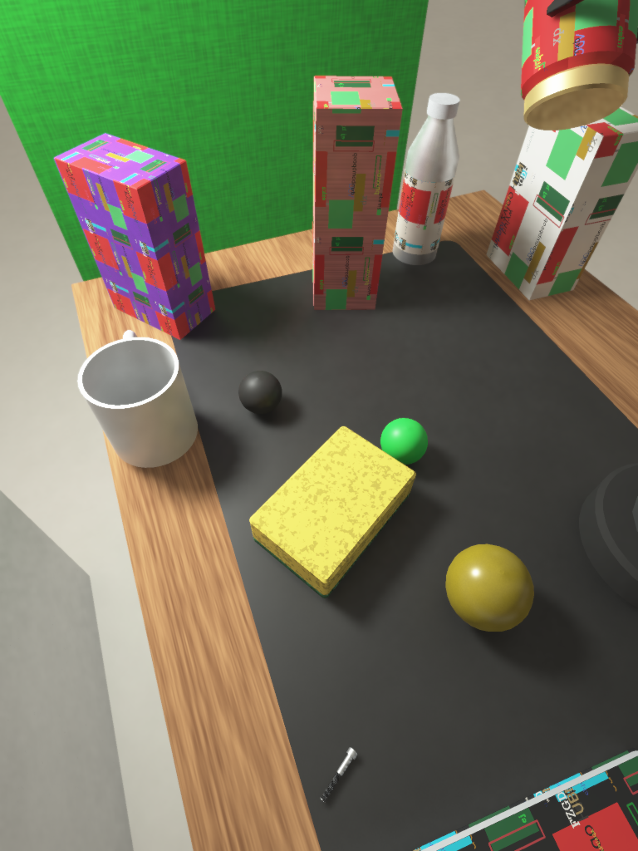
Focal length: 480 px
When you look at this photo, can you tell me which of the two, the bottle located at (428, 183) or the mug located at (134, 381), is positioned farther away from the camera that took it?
The bottle
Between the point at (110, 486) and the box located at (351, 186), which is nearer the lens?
The box located at (351, 186)
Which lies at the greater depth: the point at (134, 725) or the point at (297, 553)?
The point at (134, 725)
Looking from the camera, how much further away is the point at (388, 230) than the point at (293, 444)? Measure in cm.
21.4 cm
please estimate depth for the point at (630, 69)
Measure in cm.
33.5 cm
